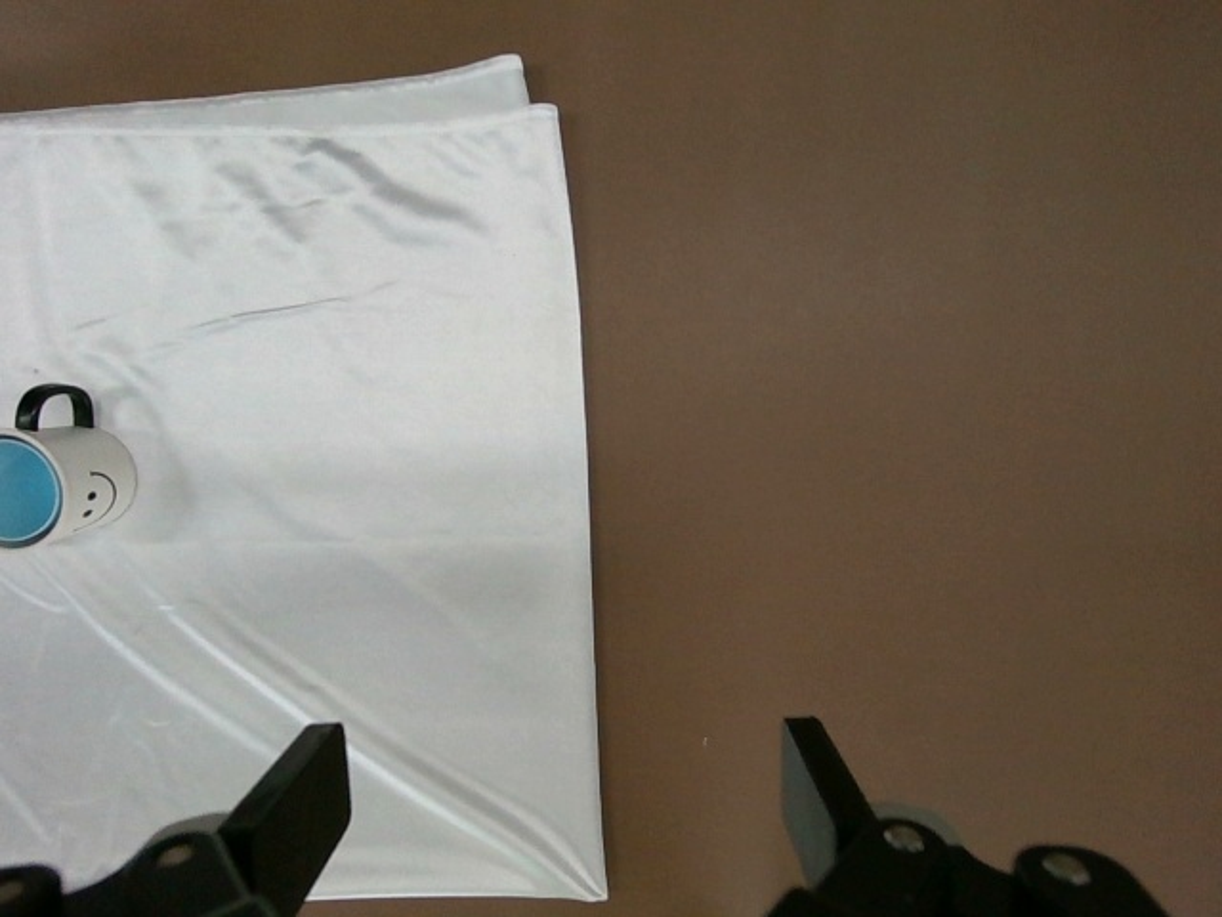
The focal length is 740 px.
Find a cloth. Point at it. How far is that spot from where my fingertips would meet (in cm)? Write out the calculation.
Where the fingertips would meet: pixel (566, 730), depth ≈ 16.4 cm
Cloth: pixel (344, 383), depth ≈ 61.4 cm
Ahead = object depth - fingertip depth = 61.4 - 16.4 = 45.0 cm
Right of the fingertips ≈ -21.4 cm
Down from the fingertips ≈ -12.5 cm
Straight-line distance = sqrt(ahead^2 + right^2 + down^2) = sqrt(45.0^2 + (-21.4)^2 + (-12.5)^2) = 51.4 cm
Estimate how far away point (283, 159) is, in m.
0.590
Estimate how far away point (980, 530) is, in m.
0.608
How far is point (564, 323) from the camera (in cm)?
59.8
